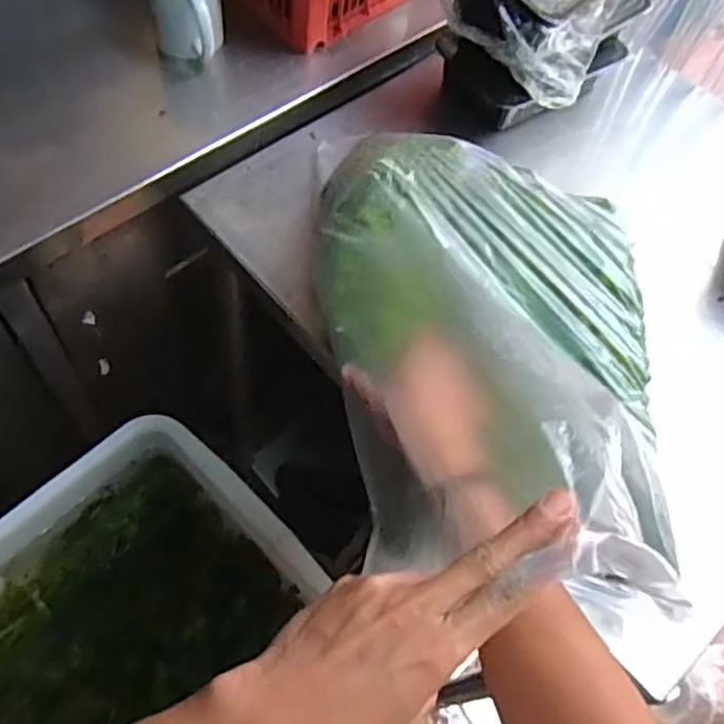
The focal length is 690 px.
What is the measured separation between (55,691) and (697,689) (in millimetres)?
1126

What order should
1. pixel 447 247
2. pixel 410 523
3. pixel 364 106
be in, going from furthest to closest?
pixel 364 106 → pixel 447 247 → pixel 410 523

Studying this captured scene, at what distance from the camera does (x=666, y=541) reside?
0.48 metres

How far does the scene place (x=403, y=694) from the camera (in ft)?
0.94

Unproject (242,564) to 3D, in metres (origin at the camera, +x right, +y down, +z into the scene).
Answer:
(-0.149, 0.246, 0.837)

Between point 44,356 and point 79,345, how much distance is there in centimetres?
4.4

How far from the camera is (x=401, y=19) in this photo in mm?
883

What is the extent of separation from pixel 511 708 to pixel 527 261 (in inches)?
13.90

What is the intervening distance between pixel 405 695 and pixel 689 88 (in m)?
0.83

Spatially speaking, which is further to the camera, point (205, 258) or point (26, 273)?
point (205, 258)

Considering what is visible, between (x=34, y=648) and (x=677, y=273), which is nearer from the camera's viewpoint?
(x=34, y=648)

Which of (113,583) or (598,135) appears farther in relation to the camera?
(598,135)

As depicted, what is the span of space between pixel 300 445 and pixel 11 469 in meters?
0.49

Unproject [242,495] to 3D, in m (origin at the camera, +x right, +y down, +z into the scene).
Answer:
(-0.151, 0.164, 0.845)

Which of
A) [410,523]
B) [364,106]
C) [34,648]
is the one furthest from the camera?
[364,106]

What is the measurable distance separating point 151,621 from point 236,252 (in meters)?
0.45

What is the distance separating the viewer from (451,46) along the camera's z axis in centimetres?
77.1

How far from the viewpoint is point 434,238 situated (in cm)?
55.5

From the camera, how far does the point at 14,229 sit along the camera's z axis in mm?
642

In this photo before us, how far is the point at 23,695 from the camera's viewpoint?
0.74 metres

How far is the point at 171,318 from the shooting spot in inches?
35.34

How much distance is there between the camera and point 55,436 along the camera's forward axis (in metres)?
0.96

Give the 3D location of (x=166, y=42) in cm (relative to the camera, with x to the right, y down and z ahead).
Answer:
(-22.3, -36.1, 74.9)
